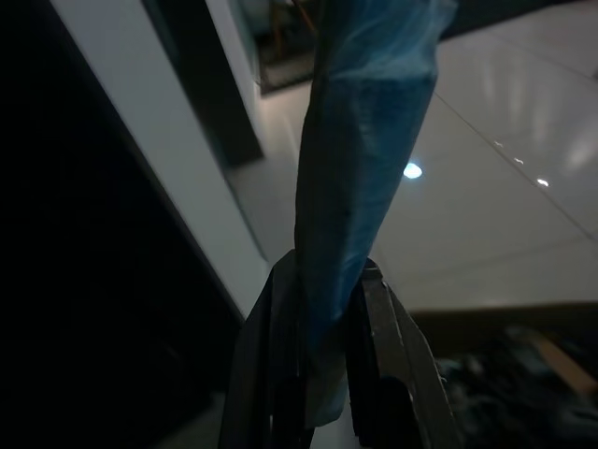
estimated depth of the spot at pixel (253, 344): 69 millimetres
the spot at pixel (243, 228)/the spot at pixel (304, 381) closer to camera: The spot at pixel (304, 381)
the spot at pixel (448, 420) depth (from camera): 61 millimetres
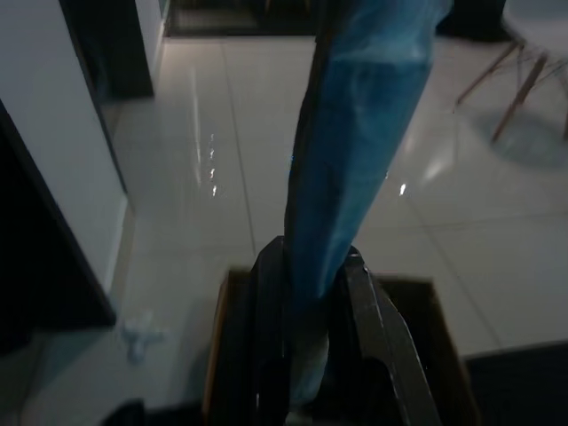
estimated depth of the spot at pixel (403, 345): 67 millimetres
the spot at pixel (117, 215)/the spot at pixel (311, 85) closer to camera: The spot at pixel (311, 85)
the spot at pixel (131, 243) depth (from camera): 945 millimetres
